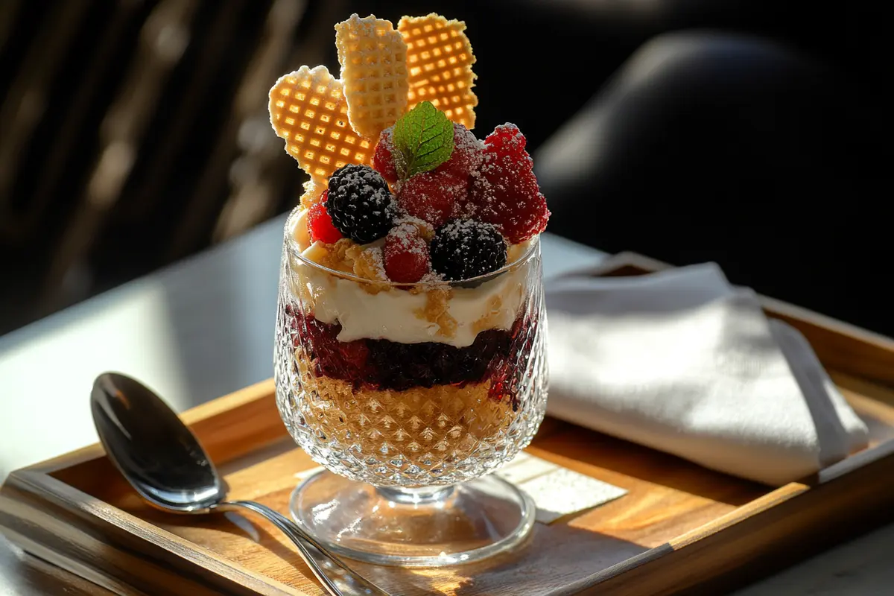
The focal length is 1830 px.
Q: What distance is the layered parfait dessert seen at (406, 265) from the camera at?
A: Approximately 21.3 inches.
Q: Which is further off, the point at (250, 422) or the wafer cookie seen at (372, 72)?
A: The point at (250, 422).
Q: Could you estimate how far the raspberry seen at (509, 187) is from the camera?
A: Approximately 21.9 inches.
Q: From where this photo was taken, how far away is the parfait glass seen at (411, 406)?
A: Approximately 22.1 inches.
Q: I need the actual distance from the white folded napkin seen at (693, 373) to the layered parfait dessert seen at (406, 265), not the on-screen one.
A: Approximately 6.3 inches.
Q: What is the direct line distance between the raspberry seen at (509, 187) and the wafer cookie seen at (372, 72)?
A: Approximately 2.2 inches.
